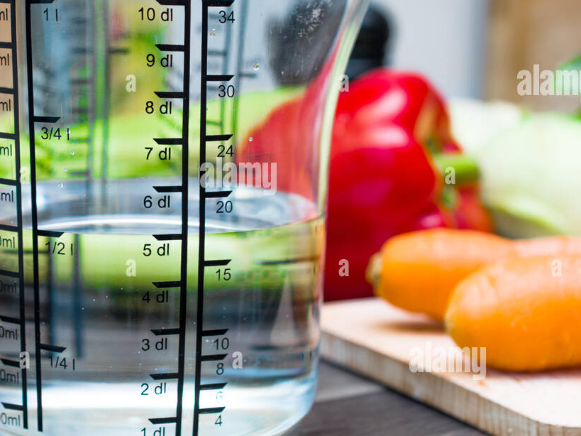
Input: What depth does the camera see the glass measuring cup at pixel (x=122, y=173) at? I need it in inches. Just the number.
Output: 14.5
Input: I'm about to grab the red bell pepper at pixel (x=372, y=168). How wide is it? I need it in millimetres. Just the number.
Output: 94
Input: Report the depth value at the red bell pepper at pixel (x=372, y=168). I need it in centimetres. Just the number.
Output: 56.2
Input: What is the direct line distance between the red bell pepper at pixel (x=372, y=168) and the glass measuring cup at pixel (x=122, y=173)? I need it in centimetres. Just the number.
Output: 21.0
